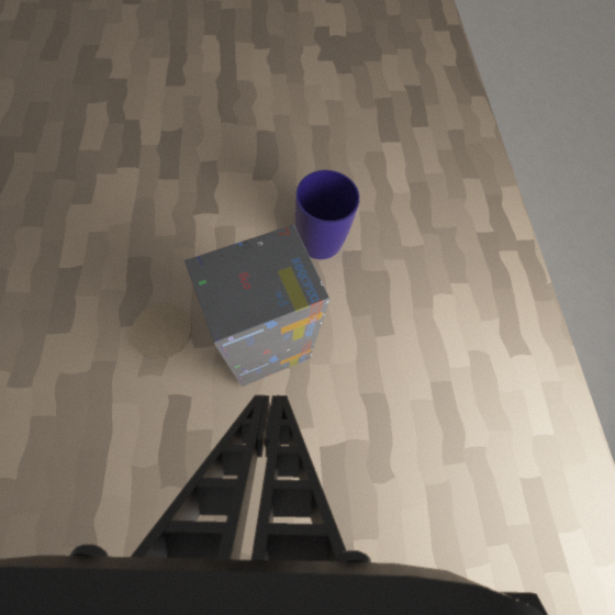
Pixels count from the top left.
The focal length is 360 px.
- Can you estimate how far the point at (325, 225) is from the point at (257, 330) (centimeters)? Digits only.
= 23.2
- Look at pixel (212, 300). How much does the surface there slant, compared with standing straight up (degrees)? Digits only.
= 90
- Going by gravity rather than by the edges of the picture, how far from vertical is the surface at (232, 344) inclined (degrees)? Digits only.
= 0
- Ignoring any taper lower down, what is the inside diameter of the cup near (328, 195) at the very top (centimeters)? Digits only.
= 8.3
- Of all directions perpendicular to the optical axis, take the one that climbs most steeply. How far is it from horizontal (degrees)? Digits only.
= 21
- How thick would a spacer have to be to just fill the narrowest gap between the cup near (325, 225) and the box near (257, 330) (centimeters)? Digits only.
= 9.3
